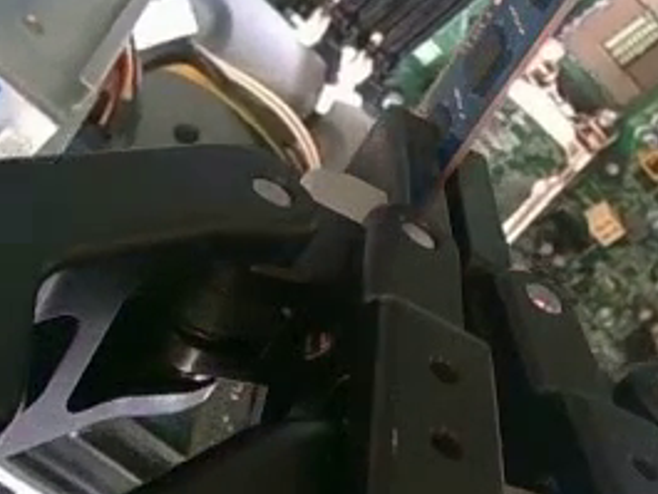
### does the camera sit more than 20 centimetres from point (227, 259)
no

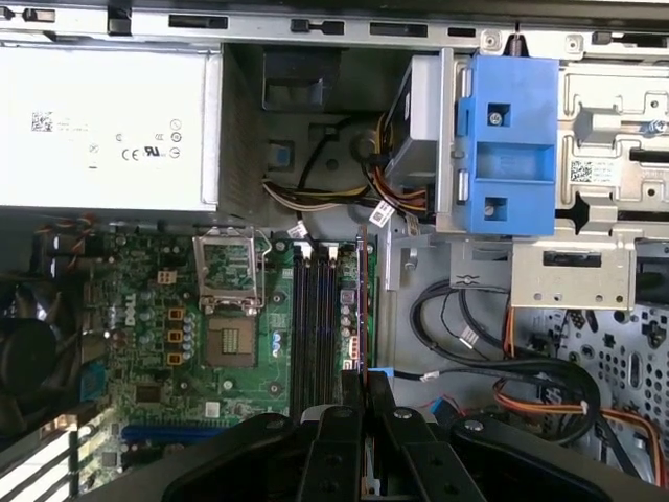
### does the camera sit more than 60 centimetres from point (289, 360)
no

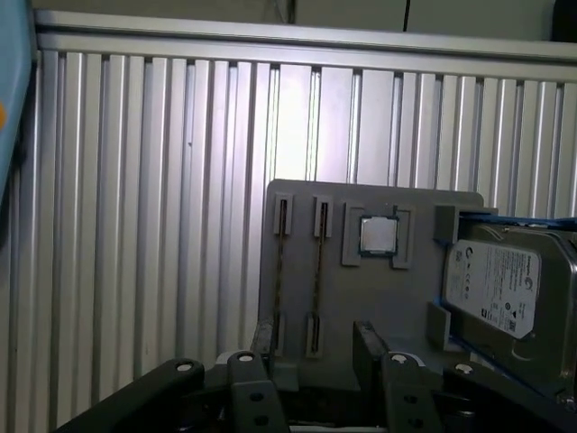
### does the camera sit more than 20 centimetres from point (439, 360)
yes

